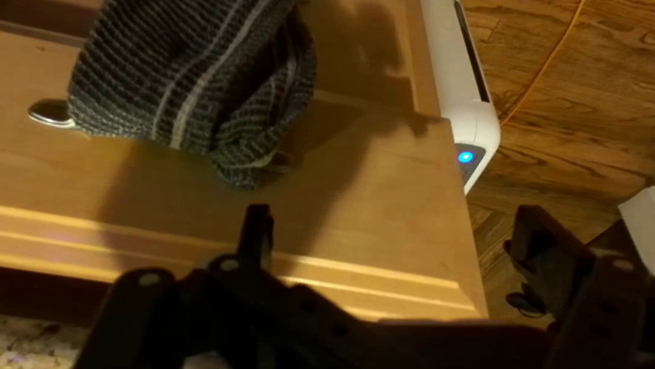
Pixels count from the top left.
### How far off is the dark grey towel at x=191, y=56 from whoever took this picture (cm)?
20.4 centimetres

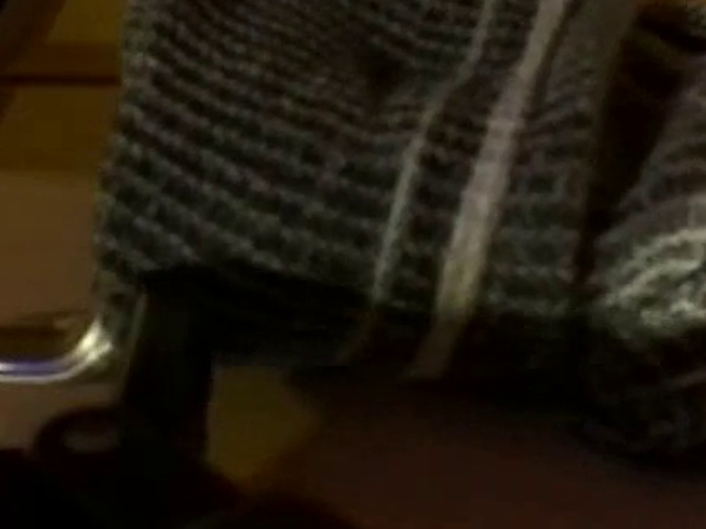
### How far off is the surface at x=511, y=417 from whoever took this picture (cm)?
17.1 centimetres

